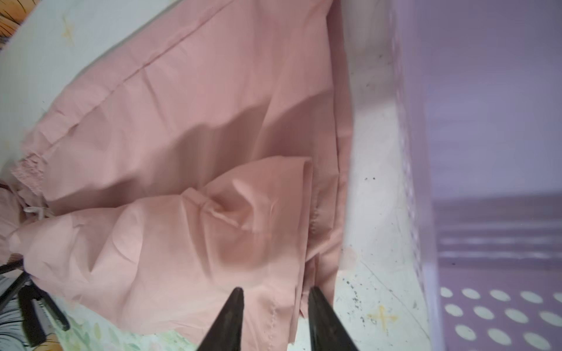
Is the gathered pink garment at column 221, row 90 closer to the camera than the lavender perforated basket at column 477, row 53? Answer closer if so, farther if not. Answer in JSON.
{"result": "farther"}
Is the claw hovering to the left of the lavender perforated basket at column 477, row 53? Answer in JSON.
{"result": true}
Tell me: which way should the gripper move sideways to avoid the gathered pink garment at column 221, row 90, left or right? Answer in JSON.
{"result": "right"}
what vertical direction in the picture gets the gripper closer to the lavender perforated basket at column 477, row 53, down or up? Answer in JSON.
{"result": "up"}
